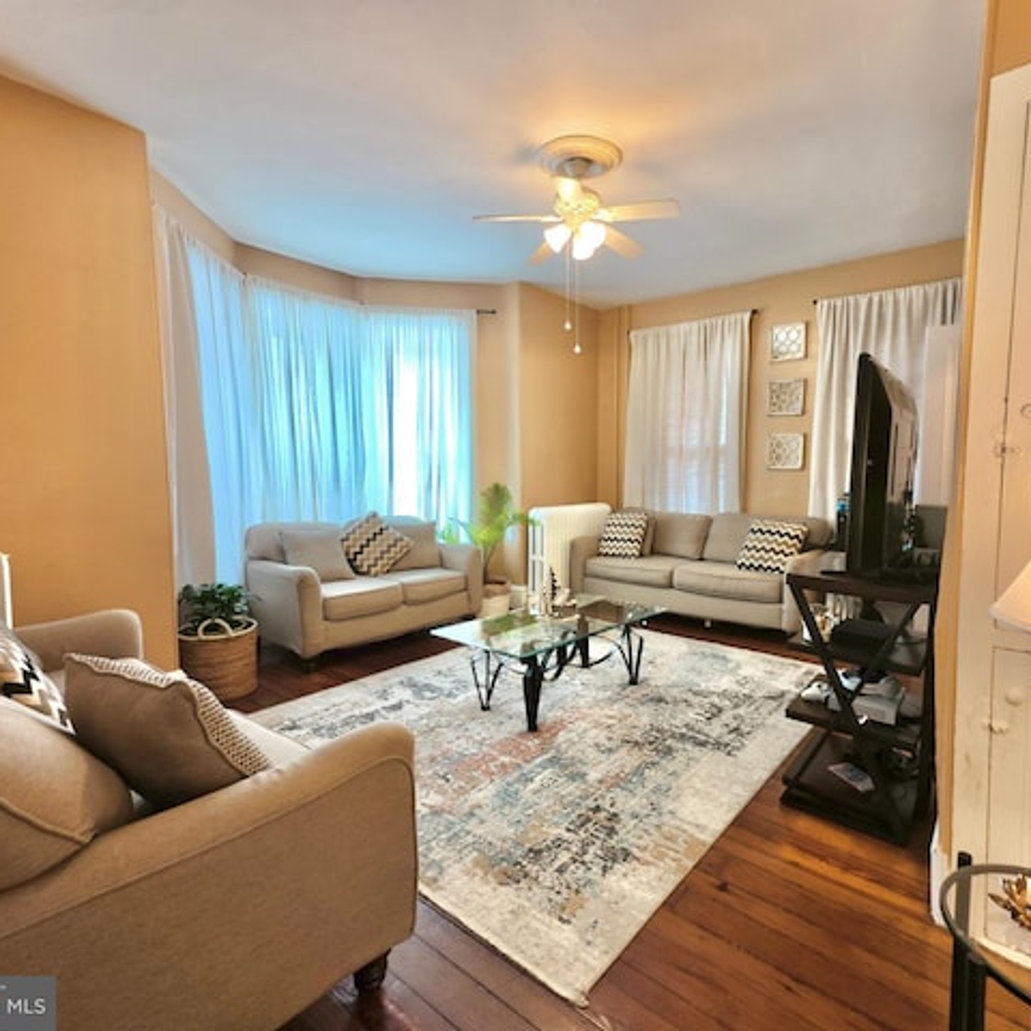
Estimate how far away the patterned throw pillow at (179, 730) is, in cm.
102.2
